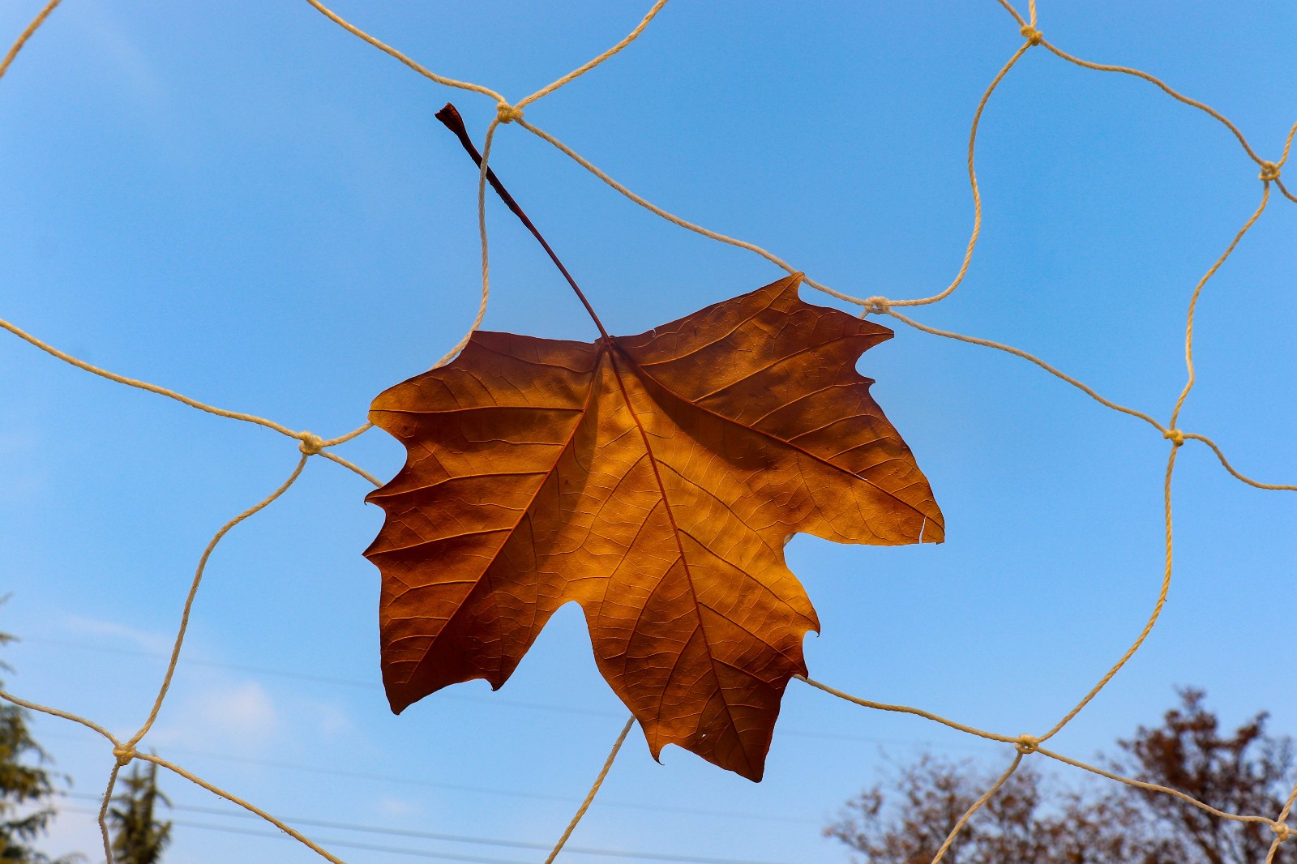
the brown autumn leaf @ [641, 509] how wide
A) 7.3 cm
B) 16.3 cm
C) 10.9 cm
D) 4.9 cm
B) 16.3 cm
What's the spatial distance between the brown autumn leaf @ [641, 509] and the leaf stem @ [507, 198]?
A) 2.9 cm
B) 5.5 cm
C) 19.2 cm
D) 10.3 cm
D) 10.3 cm
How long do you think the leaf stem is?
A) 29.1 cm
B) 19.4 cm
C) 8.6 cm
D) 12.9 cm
C) 8.6 cm
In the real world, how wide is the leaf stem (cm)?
0.3 cm
